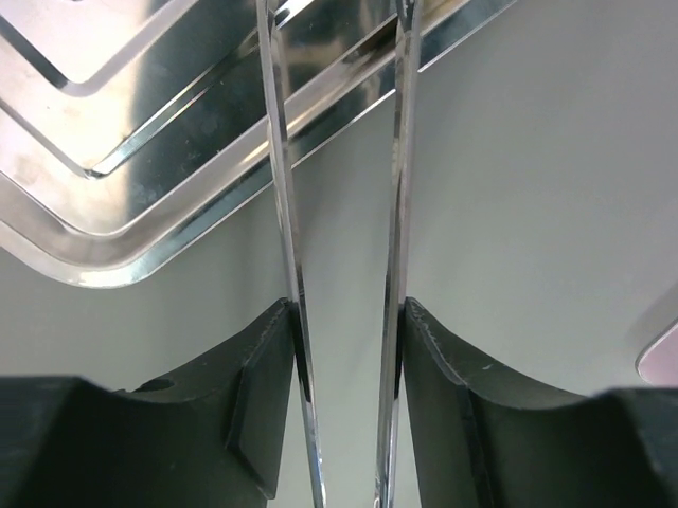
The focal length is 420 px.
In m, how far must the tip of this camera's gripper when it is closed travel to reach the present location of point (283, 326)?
0.04

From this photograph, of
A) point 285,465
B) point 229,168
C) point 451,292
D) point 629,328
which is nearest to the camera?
point 229,168

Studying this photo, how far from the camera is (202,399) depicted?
0.197ft

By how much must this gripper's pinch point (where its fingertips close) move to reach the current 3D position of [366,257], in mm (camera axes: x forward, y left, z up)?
(48, -9, 18)

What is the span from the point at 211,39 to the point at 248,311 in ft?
0.40

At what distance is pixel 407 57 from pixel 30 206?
0.526 feet

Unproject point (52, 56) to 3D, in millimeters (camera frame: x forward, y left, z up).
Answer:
(143, 102, 69)

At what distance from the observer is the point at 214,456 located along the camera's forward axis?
61mm

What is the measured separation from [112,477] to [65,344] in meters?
0.20

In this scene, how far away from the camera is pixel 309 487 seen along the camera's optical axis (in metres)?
0.29

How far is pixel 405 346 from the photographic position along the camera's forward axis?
0.13 m

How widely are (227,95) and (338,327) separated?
0.403ft

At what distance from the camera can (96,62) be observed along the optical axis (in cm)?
14.5

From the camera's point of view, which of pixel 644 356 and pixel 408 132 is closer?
pixel 408 132

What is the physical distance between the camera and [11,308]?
19.1cm

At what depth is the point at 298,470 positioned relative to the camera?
0.28 metres

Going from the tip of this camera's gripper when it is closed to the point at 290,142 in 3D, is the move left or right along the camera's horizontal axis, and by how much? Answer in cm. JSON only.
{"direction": "left", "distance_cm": 2.2}

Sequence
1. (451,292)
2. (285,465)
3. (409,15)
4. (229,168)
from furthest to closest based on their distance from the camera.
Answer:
(285,465), (451,292), (229,168), (409,15)

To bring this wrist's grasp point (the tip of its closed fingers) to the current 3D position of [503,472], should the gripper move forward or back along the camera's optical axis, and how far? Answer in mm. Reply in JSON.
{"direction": "back", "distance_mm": 94}

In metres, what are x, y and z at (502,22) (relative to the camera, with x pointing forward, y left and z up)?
(0.152, -0.059, 0.086)

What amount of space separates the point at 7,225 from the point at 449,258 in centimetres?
19.1

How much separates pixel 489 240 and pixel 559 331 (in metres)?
0.08

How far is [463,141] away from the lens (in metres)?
0.17

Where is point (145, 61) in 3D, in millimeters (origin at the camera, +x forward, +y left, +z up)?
(147, 71, 69)

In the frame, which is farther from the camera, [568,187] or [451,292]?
[451,292]

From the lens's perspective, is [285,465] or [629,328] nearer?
[629,328]

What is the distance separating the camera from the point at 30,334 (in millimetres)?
200
